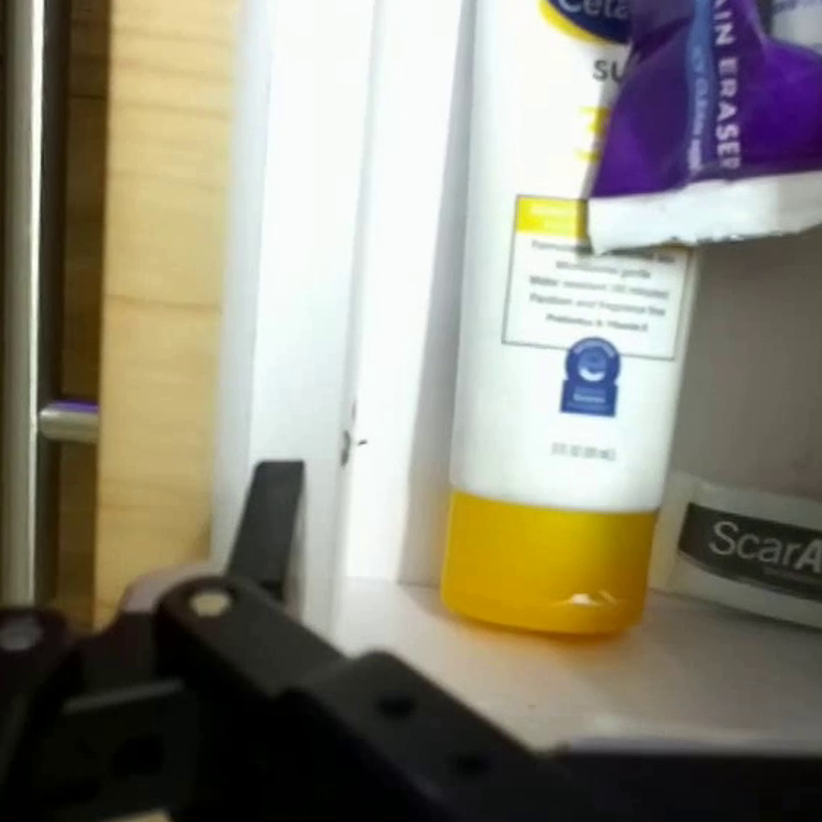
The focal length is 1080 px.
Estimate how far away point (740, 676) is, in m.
0.209
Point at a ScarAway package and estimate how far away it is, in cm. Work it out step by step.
Position in the image: (775, 554)
Opposite edges: (774, 617), (800, 499)
Span in the image = √((800 − 774)² + (617 − 499)²) = 121 px
True span ≈ 2.6 cm
Depth = focal length × true span / span in the image = 1080 × 2.6 / 121 = 23.2 cm
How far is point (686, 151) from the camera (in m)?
0.185
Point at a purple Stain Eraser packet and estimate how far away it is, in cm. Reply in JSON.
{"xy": [736, 147], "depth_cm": 18.1}
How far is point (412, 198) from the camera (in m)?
0.212
